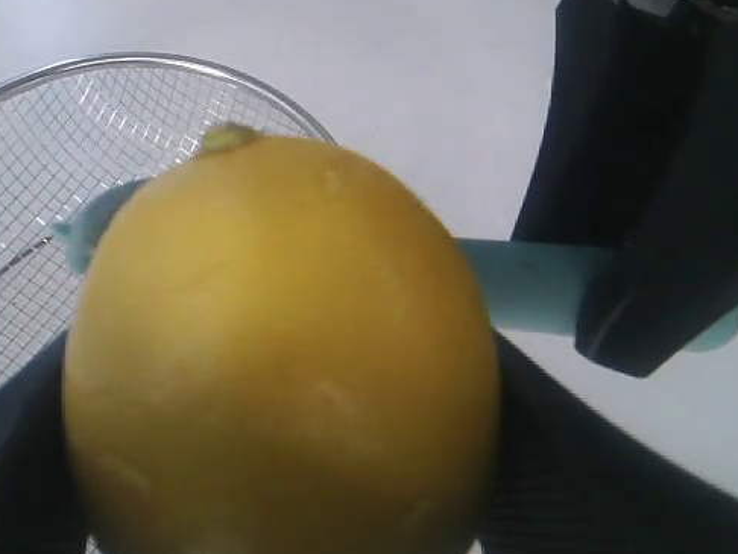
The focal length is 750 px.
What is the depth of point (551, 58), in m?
0.460
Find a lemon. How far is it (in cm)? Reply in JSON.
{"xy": [283, 393], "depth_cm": 7.9}
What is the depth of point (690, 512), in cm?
6.8
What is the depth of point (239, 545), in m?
0.078
